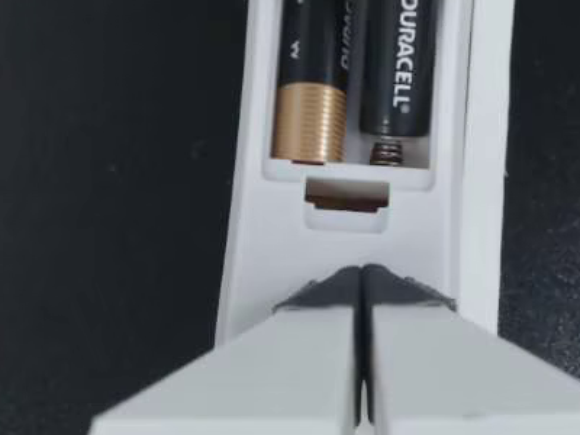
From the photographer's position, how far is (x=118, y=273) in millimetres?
203

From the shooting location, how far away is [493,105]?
18.7cm

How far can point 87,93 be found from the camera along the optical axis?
21.0 cm

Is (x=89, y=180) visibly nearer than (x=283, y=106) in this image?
No

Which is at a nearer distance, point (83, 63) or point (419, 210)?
point (419, 210)

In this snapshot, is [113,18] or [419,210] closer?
[419,210]

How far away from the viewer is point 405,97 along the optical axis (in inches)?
6.46

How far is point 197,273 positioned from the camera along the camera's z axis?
0.660ft

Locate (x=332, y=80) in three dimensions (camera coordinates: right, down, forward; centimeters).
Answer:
(0.8, -2.5, 16.8)

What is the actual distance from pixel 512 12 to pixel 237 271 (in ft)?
0.269

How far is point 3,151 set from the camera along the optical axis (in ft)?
0.688

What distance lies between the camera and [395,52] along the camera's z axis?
0.165 meters

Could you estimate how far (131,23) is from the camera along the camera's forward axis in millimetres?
213

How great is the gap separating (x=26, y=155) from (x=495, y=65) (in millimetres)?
103

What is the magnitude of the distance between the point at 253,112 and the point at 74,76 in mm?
59

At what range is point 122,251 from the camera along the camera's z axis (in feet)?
0.667

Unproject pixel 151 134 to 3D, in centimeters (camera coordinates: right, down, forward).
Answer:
(-3.0, -1.8, 20.7)

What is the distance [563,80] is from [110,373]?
0.117 m

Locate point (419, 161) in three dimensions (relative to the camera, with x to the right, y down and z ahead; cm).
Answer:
(2.4, -1.0, 17.1)

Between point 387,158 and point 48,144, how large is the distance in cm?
8.0
